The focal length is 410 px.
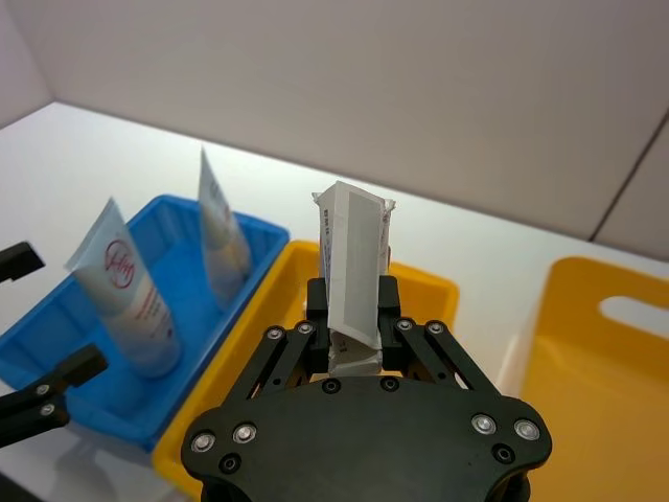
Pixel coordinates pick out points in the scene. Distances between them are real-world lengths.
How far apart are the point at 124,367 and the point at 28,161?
44.9cm

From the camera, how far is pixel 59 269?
0.494 meters

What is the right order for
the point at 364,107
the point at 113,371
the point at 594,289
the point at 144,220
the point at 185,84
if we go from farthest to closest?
the point at 185,84 > the point at 364,107 > the point at 144,220 > the point at 113,371 > the point at 594,289

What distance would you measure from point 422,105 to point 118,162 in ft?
1.559

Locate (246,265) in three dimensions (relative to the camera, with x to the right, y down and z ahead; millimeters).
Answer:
(-88, 15, 402)

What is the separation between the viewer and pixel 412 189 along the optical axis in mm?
597

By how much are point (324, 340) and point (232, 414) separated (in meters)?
0.050

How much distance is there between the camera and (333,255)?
0.151 m

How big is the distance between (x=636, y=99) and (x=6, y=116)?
948 millimetres

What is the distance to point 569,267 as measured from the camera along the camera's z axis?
359 millimetres

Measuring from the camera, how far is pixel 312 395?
4.59 inches

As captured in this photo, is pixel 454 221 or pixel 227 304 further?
pixel 454 221

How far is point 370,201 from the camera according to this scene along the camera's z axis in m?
0.158

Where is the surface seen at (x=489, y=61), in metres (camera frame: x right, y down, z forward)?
(0.165, -0.204, 0.439)

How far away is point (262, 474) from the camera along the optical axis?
9.5 cm

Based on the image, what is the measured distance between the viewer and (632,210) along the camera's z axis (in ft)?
1.558

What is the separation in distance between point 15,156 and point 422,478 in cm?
80.5

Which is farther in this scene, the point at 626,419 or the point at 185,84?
the point at 185,84

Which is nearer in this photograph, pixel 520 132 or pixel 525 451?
pixel 525 451

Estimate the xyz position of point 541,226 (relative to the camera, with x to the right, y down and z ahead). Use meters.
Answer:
(0.273, -0.031, 0.543)

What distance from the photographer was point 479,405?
0.367 ft

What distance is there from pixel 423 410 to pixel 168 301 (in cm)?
41.0

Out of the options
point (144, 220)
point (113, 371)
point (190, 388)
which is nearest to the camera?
point (190, 388)
